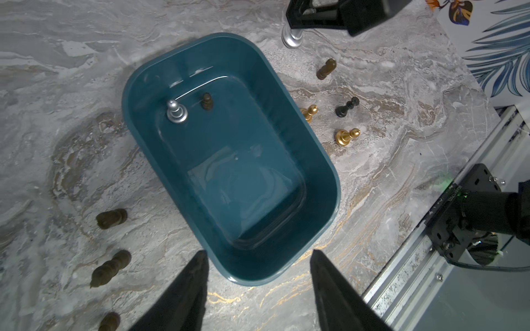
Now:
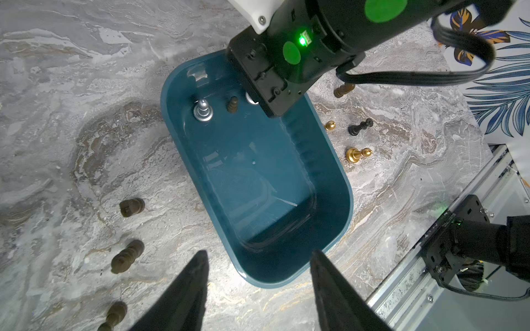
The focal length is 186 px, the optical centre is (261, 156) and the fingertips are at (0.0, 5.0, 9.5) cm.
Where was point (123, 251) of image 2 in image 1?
[106, 263]
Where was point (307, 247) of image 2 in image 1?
[297, 239]
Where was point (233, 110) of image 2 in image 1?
[209, 107]
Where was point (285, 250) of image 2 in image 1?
[276, 244]
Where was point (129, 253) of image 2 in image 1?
[111, 265]
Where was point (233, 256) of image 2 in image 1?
[215, 259]
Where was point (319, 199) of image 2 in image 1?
[308, 188]
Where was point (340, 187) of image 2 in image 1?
[326, 172]
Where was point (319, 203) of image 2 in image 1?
[308, 192]
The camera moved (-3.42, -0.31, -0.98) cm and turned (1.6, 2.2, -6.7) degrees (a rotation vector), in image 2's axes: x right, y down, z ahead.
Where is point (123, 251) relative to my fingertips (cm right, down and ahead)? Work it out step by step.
Match in image 1: (106, 263)
Lens distortion: small
With the camera's turn undone = (106, 263) rotated by (-1.6, -2.2, 6.7) degrees = (78, 254)
Disparity in x = 78 − 123 = -45 px
Pixels from centre = 78 − 261 = -183 px
Depth = (focal length × move right − pixels from centre × move ahead) / disparity = (186 × (-3.42) − (-183) × (-0.98)) / (-45) = (-636.12 − 179.34) / (-45) = -815.46 / (-45) = 18.1 cm
Right of the camera ≈ -13.4 cm
Down from the camera ≈ 8.7 cm
Offset = (right, down, depth) − fingertips = (-13.4, 8.7, 18.1) − (0.0, 5.0, 9.5) = (-13.4, 3.7, 8.6) cm
Between the fingers? no
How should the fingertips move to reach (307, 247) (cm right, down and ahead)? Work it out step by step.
Match in image 1: (297, 239)
Lens distortion: small
With the camera's turn undone = (297, 239) rotated by (-1.6, -2.2, 6.7) degrees = (280, 248)
Disparity in x = 280 − 307 = -27 px
Pixels from centre = 280 − 261 = 19 px
Depth = (focal length × move right − pixels from centre × move ahead) / disparity = (186 × (-3.42) − 19 × (-0.98)) / (-27) = (-636.12 − (-18.62)) / (-27) = -617.5 / (-27) = 22.9 cm
Right of the camera ≈ 5.8 cm
Down from the camera ≈ 10.6 cm
Offset = (right, down, depth) − fingertips = (5.8, 10.6, 22.9) − (0.0, 5.0, 9.5) = (5.8, 5.6, 13.4) cm
Between the fingers? no
